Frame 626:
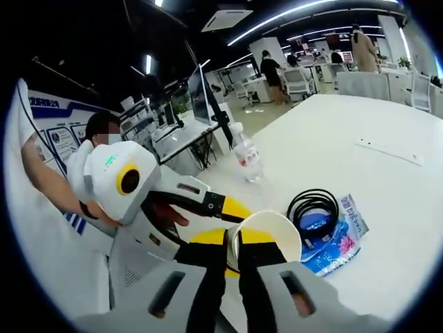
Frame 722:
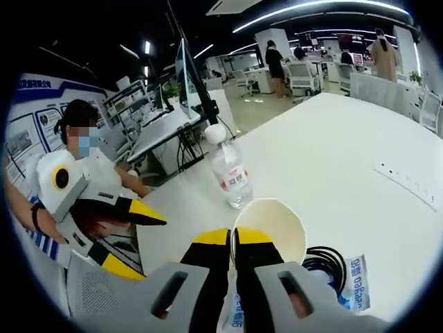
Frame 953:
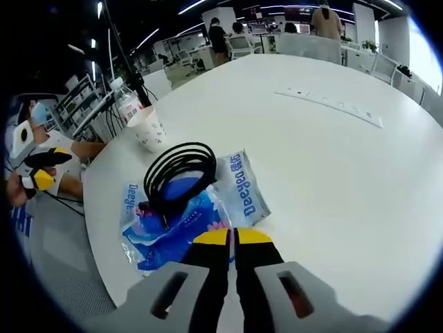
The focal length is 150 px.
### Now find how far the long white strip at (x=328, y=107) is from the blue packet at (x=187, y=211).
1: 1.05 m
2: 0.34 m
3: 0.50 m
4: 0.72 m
2: 0.34 m

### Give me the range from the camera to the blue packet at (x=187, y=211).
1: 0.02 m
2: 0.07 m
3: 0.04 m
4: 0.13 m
4: 0.13 m

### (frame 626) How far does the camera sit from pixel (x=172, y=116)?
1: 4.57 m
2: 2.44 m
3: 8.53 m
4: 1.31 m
4: 1.31 m

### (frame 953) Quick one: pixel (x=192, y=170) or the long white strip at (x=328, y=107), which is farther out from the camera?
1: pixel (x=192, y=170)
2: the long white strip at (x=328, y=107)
2: the long white strip at (x=328, y=107)

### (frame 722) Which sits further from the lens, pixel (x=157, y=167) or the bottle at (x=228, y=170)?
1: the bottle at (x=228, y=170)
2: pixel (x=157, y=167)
2: pixel (x=157, y=167)

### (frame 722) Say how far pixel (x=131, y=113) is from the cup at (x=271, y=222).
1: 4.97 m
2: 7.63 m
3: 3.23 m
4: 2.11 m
1: 4.97 m

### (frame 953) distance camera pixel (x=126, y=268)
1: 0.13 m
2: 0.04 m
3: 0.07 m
1: 0.13 m

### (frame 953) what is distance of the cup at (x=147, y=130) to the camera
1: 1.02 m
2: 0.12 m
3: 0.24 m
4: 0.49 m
3: 0.24 m

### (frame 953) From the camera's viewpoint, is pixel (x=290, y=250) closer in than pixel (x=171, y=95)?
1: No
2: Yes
2: Yes

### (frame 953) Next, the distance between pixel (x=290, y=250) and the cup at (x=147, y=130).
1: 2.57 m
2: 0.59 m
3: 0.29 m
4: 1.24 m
3: 0.29 m

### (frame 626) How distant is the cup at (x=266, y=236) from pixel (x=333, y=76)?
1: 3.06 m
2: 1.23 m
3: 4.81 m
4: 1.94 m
1: 3.06 m

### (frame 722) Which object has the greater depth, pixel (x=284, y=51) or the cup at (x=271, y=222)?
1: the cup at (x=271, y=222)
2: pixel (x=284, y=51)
2: pixel (x=284, y=51)

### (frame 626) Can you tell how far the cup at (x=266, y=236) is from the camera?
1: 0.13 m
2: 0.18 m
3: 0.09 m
3: 0.09 m

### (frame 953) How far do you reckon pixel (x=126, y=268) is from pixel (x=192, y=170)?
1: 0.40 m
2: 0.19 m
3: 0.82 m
2: 0.19 m

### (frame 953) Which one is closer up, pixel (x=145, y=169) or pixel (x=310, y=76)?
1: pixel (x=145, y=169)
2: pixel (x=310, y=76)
1: pixel (x=145, y=169)

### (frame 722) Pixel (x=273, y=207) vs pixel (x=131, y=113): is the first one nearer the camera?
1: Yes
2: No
1: Yes

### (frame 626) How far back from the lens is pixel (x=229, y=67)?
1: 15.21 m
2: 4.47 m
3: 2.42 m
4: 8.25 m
2: 4.47 m

